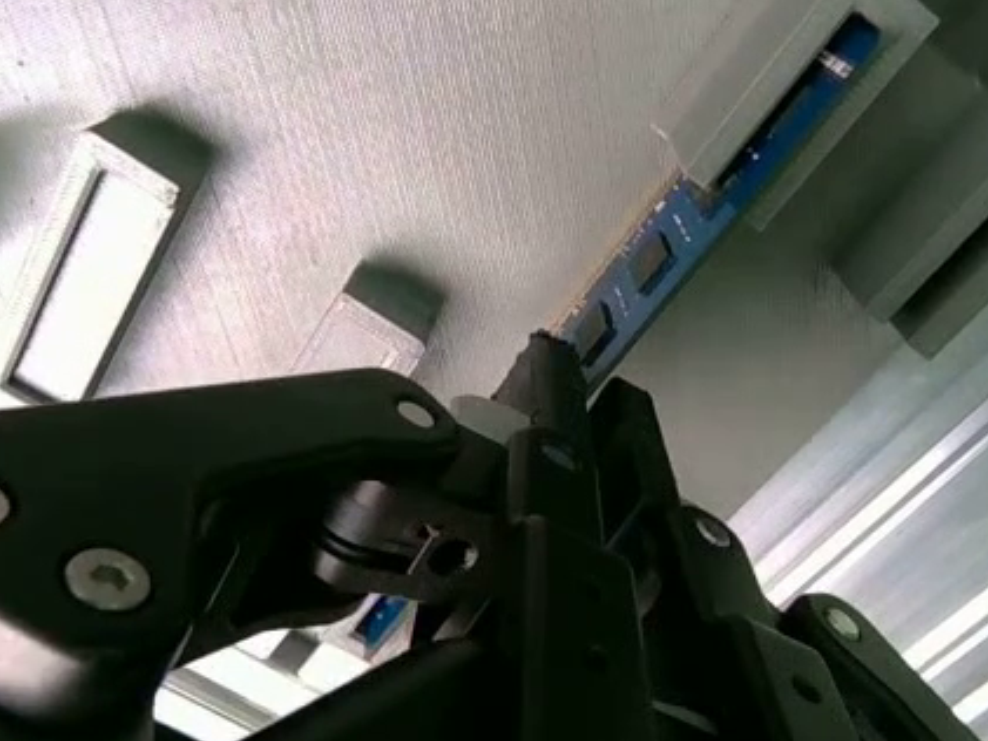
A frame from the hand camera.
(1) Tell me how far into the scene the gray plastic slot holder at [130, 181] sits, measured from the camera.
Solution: About 150 millimetres.
